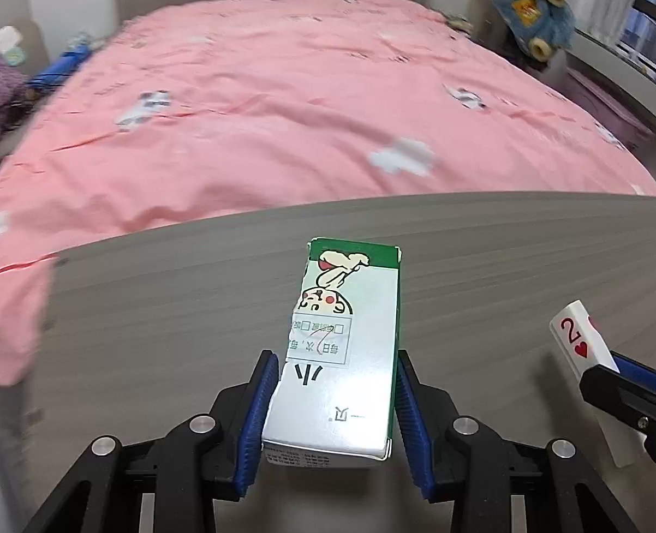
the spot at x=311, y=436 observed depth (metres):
0.083
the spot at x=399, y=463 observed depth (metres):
0.125
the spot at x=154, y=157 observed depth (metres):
0.373
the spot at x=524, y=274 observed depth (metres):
0.193
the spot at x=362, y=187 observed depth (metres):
0.356
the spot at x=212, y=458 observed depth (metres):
0.065
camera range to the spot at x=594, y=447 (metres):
0.123
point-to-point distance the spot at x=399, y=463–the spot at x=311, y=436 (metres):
0.068
